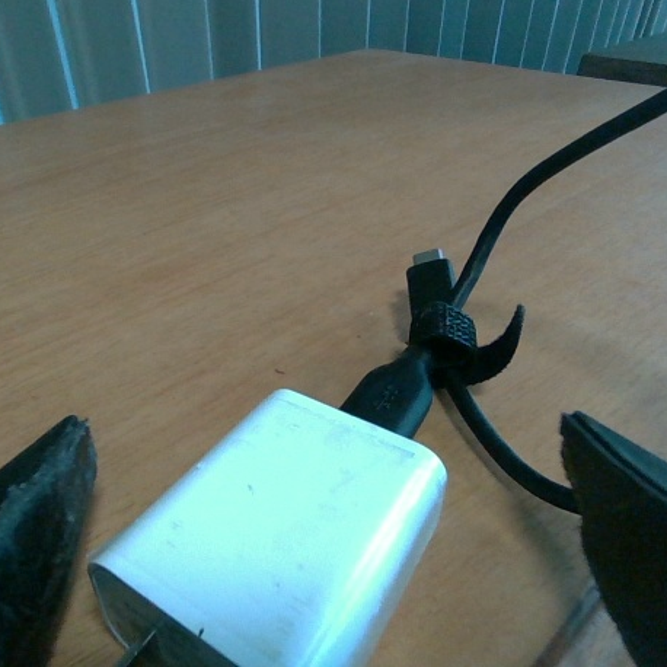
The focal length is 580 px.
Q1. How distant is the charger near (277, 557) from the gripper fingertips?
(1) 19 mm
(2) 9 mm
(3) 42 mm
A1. 1

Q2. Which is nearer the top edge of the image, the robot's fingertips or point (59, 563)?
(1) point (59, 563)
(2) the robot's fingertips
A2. 2

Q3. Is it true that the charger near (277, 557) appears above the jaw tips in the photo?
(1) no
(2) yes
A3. 1

